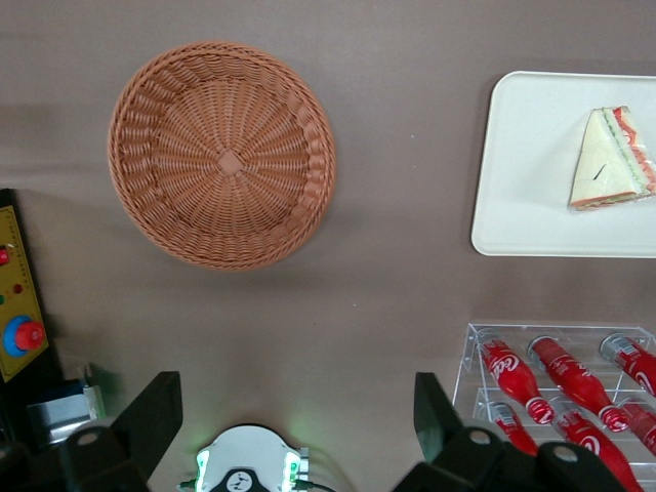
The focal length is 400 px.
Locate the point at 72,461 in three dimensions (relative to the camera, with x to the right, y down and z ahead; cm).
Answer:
(-6.3, 5.1, 9.6)

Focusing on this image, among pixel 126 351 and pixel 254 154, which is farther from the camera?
pixel 126 351

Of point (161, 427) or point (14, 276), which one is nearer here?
point (161, 427)

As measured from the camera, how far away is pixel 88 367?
66.6 centimetres

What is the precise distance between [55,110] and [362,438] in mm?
721

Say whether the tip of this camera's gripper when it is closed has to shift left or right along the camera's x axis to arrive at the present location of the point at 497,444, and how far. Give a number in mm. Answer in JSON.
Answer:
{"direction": "right", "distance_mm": 55}

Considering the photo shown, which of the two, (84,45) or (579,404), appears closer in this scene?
(84,45)

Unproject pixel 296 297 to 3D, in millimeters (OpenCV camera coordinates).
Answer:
(-55, 75, 641)

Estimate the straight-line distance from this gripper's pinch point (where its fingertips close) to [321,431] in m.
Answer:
0.631

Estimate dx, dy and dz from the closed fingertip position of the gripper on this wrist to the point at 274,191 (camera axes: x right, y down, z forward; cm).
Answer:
(-6.9, -13.8, 40.4)

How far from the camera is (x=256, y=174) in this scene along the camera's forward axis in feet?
1.829

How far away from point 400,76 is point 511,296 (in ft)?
1.286

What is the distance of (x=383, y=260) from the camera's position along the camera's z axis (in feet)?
2.052

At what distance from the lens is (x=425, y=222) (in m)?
0.609

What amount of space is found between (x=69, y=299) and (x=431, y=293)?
578 mm

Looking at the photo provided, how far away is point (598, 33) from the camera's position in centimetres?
53.3

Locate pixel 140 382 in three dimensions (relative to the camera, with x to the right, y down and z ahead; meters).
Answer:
(-0.327, 0.227, 0.681)

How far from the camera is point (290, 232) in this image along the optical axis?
56.5 cm

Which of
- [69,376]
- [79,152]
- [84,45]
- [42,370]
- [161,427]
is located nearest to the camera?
[161,427]

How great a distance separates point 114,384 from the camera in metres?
0.681

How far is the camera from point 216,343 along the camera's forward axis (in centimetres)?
66.2

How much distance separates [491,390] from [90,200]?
66.2 cm

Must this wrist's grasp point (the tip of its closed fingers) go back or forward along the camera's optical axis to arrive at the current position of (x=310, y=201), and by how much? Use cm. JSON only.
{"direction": "forward", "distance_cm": 39.2}

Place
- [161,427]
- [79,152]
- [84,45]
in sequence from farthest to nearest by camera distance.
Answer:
[79,152] > [84,45] > [161,427]

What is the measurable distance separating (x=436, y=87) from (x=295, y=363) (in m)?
0.484

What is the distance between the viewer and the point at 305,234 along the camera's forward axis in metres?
0.548

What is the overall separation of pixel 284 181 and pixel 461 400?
1.641 feet
